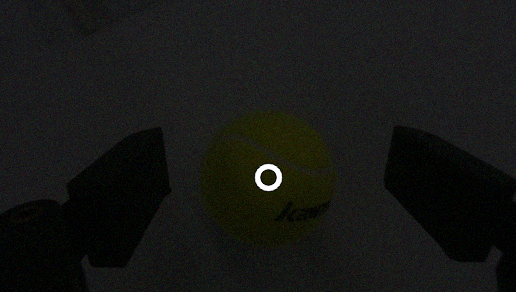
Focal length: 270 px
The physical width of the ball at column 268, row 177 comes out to 6.1 cm.
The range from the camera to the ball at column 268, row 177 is 10.3 cm.
